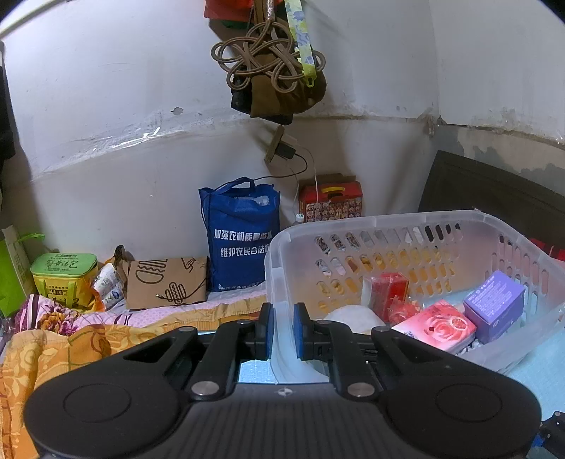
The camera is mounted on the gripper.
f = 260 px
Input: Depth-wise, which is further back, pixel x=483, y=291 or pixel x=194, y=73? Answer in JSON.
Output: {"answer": "pixel x=194, y=73"}
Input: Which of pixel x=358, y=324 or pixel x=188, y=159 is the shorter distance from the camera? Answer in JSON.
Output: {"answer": "pixel x=358, y=324"}
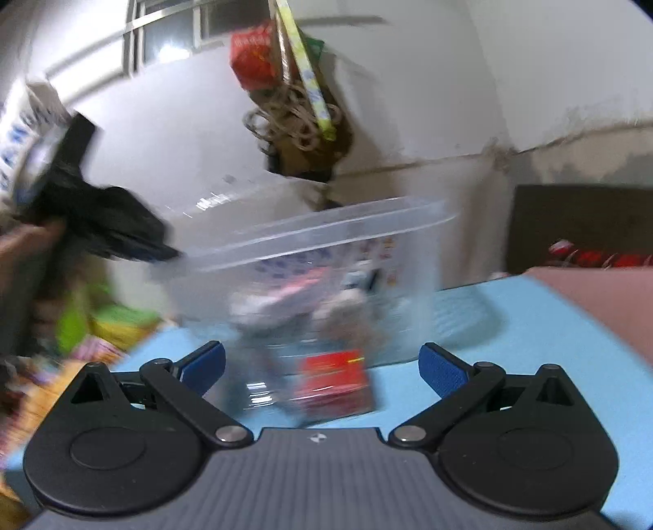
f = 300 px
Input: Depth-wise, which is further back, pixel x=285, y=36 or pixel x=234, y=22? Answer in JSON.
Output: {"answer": "pixel x=234, y=22"}
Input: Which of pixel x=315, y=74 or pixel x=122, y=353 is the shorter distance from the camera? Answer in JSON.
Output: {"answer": "pixel x=315, y=74"}
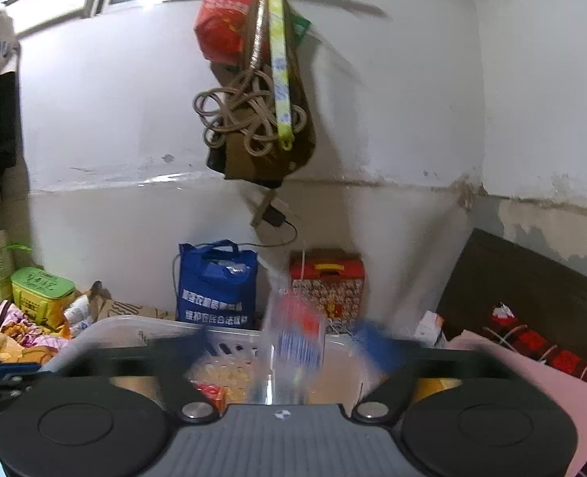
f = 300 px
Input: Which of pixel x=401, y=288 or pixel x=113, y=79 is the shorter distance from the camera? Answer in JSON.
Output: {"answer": "pixel x=113, y=79"}
